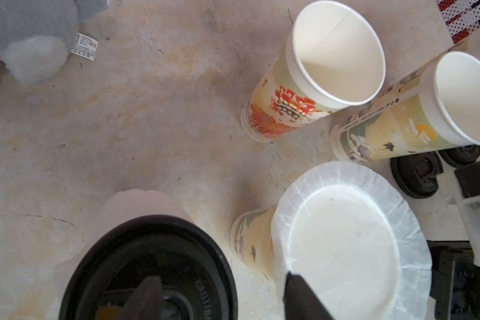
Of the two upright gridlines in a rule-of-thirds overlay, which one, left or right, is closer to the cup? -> Right.
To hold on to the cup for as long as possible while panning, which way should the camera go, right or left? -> Right.
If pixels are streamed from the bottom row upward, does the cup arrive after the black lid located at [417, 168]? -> Yes.
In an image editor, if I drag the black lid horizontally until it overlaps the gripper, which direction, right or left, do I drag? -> Left.
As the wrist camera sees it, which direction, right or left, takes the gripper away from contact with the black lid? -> Left.
